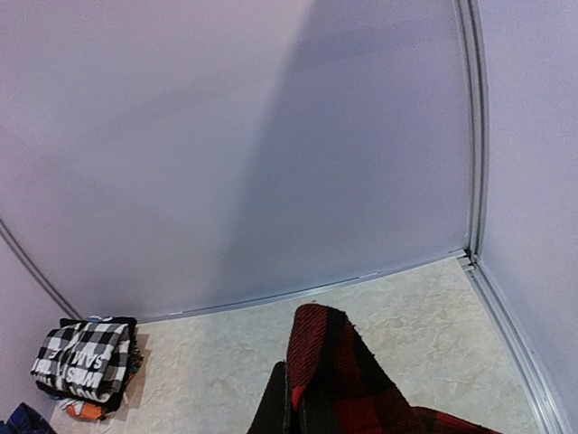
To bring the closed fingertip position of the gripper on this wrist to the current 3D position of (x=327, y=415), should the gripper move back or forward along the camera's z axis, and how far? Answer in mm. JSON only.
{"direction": "back", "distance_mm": 32}

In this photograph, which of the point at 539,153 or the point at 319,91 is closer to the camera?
the point at 539,153

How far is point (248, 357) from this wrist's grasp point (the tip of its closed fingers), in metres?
0.579

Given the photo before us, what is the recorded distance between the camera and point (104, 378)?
20.26 inches

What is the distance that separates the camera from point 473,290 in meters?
0.559

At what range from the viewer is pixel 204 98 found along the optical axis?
48.5 centimetres

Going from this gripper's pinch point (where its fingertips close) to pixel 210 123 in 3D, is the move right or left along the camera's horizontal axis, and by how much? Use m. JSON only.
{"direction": "left", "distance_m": 0.140}

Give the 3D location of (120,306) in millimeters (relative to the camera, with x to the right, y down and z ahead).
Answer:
(-499, 268, 785)

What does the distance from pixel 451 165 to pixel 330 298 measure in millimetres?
389

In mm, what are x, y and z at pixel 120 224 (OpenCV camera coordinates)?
(-384, 20, 625)

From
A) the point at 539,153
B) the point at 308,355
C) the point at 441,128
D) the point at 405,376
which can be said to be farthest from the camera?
the point at 441,128

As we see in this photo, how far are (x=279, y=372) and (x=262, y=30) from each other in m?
0.484

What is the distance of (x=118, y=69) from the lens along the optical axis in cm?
44.4

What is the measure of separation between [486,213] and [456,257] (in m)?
0.130

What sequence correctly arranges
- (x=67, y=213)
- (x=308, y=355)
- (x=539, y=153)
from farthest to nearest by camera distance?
(x=67, y=213) → (x=539, y=153) → (x=308, y=355)

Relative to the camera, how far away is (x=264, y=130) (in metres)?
0.520

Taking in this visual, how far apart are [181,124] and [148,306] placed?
0.534 metres

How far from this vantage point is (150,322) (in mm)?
773

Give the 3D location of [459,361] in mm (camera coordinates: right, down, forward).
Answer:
(303, 261, 453)

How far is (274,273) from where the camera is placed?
2.304ft

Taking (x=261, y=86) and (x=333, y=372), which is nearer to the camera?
(x=333, y=372)

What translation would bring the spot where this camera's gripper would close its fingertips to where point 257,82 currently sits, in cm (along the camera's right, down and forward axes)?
(-5.5, -27.1, 38.0)

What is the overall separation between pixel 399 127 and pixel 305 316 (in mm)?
508

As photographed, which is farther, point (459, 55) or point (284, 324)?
point (284, 324)

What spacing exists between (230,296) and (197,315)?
0.111 meters

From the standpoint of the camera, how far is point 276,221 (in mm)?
624

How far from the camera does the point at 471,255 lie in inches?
25.93
